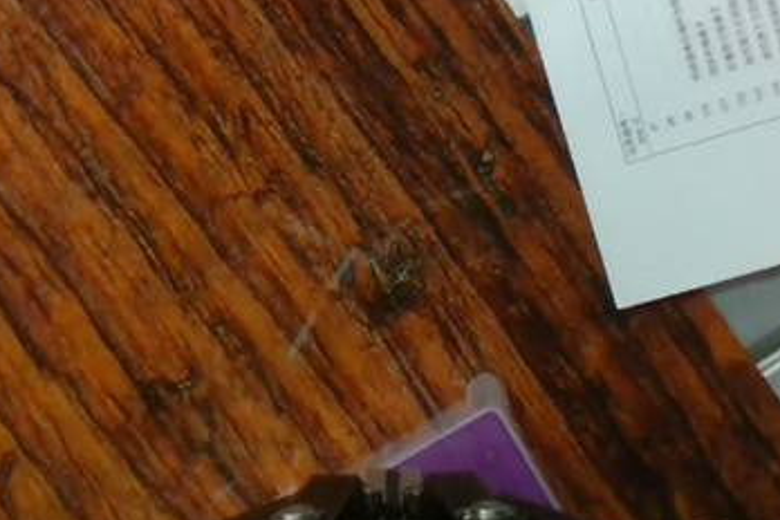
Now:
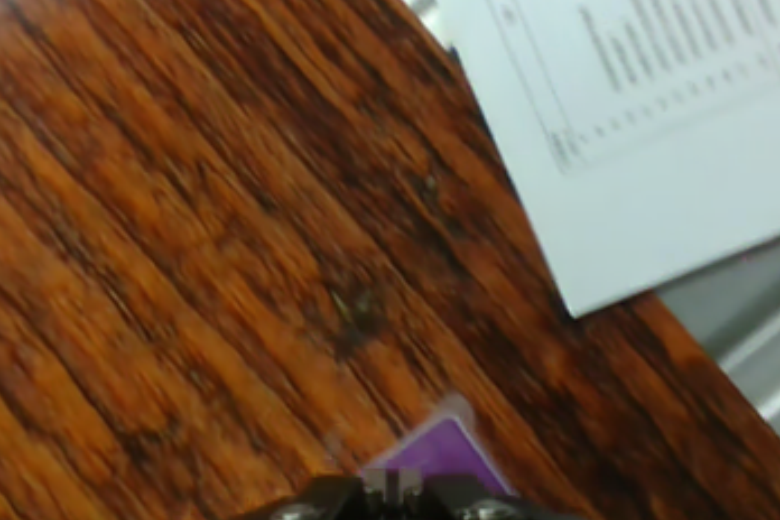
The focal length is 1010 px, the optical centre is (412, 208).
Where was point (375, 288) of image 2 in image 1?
[416, 259]
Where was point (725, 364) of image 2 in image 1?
[766, 369]
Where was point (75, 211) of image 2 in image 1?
[106, 148]
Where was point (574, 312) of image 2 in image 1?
[620, 304]
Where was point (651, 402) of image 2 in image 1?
[687, 402]
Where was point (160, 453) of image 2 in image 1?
[177, 404]
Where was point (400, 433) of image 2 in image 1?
[427, 408]
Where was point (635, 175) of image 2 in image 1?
[701, 173]
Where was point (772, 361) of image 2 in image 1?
out of view
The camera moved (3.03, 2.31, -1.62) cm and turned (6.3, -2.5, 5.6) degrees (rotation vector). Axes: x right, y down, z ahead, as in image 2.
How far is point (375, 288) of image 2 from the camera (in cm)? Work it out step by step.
Same point in image 1: (416, 259)
Lens distortion: small
Corrected for the turn = (416, 259) rotated by (-6.3, 2.5, -5.6) degrees = (471, 369)
Shift in x = 471 − 375 = 96 px
Pixels from centre = 471 − 412 = 59 px
Depth = (focal length × move right − pixels from centre × move ahead) ÷ shift = (1010 × 3.03 − 59 × (-1.62)) ÷ 96 = (3060.3 − (-95.58)) ÷ 96 = 3155.88 ÷ 96 = 32.9 cm
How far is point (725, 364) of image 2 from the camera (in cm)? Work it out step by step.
Same point in image 1: (766, 369)
Lens distortion: small
Corrected for the turn = (766, 369) rotated by (-6.3, 2.5, -5.6) degrees = (845, 450)
Shift in x = 845 − 725 = 120 px
Pixels from centre = 845 − 412 = 433 px
Depth = (focal length × move right − pixels from centre × move ahead) ÷ shift = (1010 × 3.03 − 433 × (-1.62)) ÷ 120 = (3060.3 − (-701.46)) ÷ 120 = 3761.76 ÷ 120 = 31.3 cm
